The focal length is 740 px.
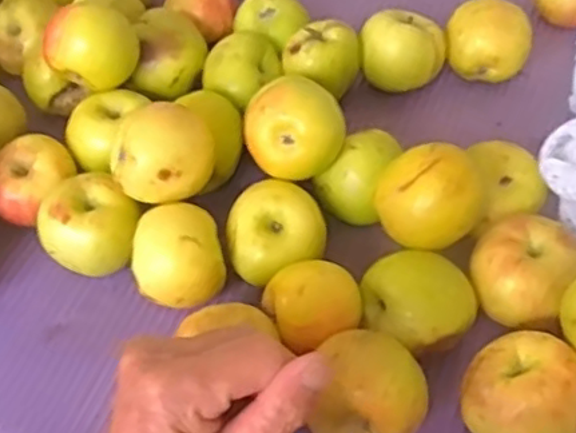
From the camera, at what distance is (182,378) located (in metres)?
0.277

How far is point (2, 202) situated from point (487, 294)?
12.09 inches

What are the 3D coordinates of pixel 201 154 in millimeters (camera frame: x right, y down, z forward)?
(-52, -37, 442)

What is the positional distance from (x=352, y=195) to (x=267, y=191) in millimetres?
58

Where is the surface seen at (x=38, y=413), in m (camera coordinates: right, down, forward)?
(-0.148, 0.116, 0.432)

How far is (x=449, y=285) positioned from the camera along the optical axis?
1.373 ft

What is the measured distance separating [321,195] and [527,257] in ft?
0.427

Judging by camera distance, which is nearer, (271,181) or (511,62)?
(271,181)

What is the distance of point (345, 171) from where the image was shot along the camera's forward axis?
18.64 inches

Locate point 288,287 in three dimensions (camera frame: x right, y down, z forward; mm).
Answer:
(0, 40, 415)

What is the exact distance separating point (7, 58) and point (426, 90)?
32.3cm

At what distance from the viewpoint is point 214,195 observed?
1.667 feet

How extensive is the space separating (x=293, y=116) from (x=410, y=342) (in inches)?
5.73

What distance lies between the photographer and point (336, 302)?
1.358 ft

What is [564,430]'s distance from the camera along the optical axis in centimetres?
37.0

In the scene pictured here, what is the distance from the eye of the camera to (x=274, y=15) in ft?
1.863

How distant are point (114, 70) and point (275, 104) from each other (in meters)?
0.138

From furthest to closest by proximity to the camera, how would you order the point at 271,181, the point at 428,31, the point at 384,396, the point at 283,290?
1. the point at 428,31
2. the point at 271,181
3. the point at 283,290
4. the point at 384,396

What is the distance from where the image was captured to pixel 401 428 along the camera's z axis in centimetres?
37.0

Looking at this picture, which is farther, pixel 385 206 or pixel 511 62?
pixel 511 62

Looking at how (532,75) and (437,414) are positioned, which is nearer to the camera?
(437,414)

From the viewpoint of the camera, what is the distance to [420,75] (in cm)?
55.7

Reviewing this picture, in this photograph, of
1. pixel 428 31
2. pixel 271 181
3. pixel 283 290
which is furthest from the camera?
pixel 428 31
